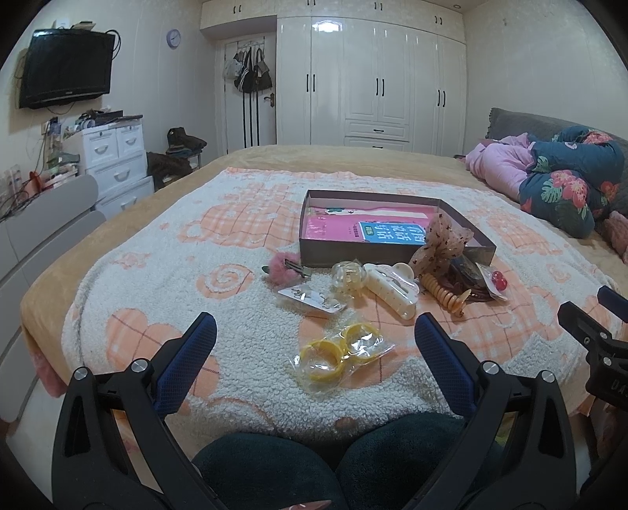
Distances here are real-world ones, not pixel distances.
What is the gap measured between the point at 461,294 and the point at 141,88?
253.0 centimetres

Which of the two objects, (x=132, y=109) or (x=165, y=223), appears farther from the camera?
(x=132, y=109)

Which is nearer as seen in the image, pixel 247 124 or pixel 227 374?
pixel 227 374

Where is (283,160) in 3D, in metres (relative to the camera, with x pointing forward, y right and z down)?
(1.068, -0.141, -0.416)

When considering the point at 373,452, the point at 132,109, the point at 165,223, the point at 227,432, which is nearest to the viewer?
the point at 373,452

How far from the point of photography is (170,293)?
25.1cm

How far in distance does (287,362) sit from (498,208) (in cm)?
75.5

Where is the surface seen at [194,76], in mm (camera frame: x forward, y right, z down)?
(2142, -1466, -2145)

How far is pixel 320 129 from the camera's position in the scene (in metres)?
2.587

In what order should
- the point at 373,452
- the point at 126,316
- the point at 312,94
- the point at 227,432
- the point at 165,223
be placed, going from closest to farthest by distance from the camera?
the point at 373,452
the point at 227,432
the point at 126,316
the point at 165,223
the point at 312,94

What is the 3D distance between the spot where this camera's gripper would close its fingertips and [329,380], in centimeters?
8.6

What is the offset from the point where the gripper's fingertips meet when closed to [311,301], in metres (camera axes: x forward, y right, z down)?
(0.108, -0.002, 0.016)

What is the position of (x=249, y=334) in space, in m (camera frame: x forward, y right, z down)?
(0.212, -0.061, 0.079)

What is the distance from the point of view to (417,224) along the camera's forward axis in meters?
0.447

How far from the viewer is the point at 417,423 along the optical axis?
13.6cm

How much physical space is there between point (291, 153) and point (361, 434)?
4.477 ft

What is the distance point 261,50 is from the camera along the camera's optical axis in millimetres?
2411

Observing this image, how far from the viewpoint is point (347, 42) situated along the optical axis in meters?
2.014

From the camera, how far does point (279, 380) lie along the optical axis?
0.176 m

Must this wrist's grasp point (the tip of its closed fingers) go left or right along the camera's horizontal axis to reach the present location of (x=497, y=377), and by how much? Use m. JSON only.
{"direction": "right", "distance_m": 0.060}

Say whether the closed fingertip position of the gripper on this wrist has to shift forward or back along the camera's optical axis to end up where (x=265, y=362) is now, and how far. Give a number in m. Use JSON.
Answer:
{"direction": "forward", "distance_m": 0.058}

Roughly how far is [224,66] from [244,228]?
11.702 ft

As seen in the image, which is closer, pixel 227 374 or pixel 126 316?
pixel 227 374

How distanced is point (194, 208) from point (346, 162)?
769mm

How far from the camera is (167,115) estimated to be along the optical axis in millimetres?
1865

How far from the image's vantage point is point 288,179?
2.330 ft

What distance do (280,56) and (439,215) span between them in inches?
116.23
